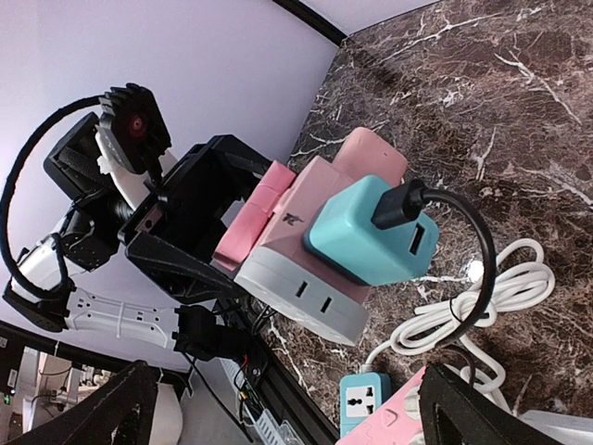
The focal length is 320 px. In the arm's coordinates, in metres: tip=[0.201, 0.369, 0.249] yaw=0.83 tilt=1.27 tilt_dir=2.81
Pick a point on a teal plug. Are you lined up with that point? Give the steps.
Teal plug: at (377, 257)
Spot straight below the gripper: (505, 378)
Offset right in the picture ≈ 0.023 m (measured parallel to the ground, though from here the point appears left of the landing spot)
Offset up in the picture ≈ 0.044 m
Picture right, in the arm's axes = (cos(yaw), sin(yaw)) = (cos(0.83), sin(0.83)) = (0.675, 0.738)
Picture up, in the arm's axes = (-sin(yaw), cos(yaw)) = (-0.738, 0.675)
Move = offset right × picture right + offset up × picture up = 0.023 × (0.675, 0.738) + 0.044 × (-0.738, 0.675) = (-0.017, 0.047) m
New position = tip + move = (0.201, 0.369) + (-0.017, 0.047) = (0.184, 0.416) m
Length of the move = √((-0.017)² + 0.047²) = 0.050 m
Lined up (within 0.02 m)? 0.050 ≥ 0.02, so no
